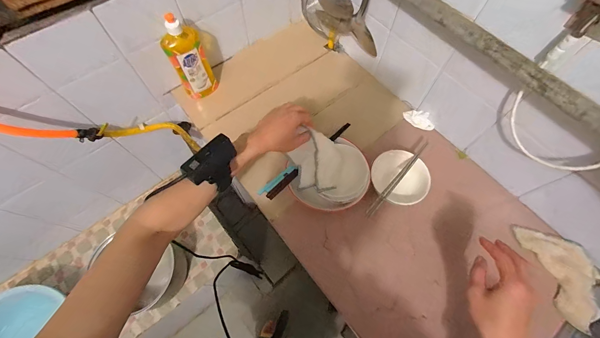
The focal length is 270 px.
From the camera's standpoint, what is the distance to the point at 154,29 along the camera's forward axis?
60.2cm

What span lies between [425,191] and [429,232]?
88mm

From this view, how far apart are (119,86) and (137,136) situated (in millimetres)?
218

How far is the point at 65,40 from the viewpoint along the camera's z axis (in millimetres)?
512

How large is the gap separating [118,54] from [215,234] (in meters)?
0.592

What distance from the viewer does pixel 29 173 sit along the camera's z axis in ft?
2.168

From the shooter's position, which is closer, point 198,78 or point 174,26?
point 174,26

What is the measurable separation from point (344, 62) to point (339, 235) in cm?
49.9

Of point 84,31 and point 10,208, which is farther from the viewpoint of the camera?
point 10,208

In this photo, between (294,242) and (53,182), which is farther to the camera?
(53,182)

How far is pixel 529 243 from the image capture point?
57.4 centimetres

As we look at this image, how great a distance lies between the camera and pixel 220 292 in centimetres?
117.2

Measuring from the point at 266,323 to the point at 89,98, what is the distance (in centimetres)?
108.1

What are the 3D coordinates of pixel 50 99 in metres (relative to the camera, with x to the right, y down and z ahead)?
(-0.510, -0.141, 0.561)

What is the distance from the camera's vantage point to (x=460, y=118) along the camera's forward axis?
0.619 metres

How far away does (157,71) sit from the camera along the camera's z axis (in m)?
0.681

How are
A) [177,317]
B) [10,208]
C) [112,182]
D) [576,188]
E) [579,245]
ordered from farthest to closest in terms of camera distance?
[177,317], [112,182], [10,208], [579,245], [576,188]

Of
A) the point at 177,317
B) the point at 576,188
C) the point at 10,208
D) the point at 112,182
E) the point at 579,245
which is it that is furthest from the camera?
the point at 177,317

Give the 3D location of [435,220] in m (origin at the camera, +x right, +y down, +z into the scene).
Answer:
(0.288, 0.108, 0.583)

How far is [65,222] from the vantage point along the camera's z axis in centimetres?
84.4

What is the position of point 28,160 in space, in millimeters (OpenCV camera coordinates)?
(-627, -19, 634)

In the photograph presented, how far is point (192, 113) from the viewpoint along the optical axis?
30.63 inches

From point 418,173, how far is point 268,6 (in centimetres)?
58.7
